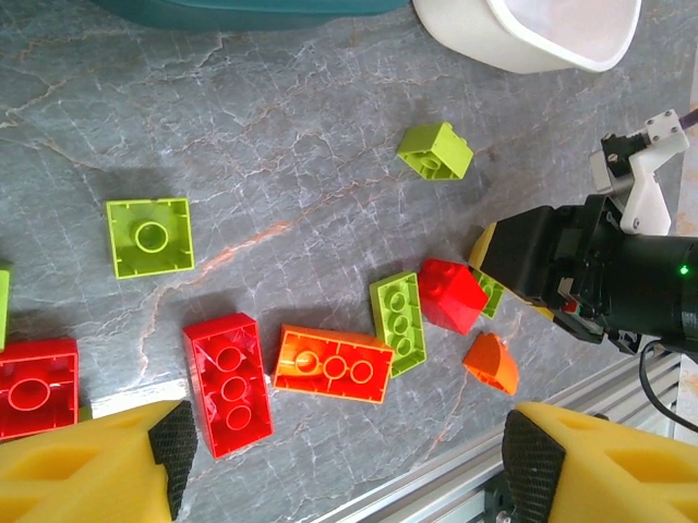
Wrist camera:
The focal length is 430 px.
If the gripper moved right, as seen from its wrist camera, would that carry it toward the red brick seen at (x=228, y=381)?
No.
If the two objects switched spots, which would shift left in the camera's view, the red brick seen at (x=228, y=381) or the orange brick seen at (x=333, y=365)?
The orange brick.
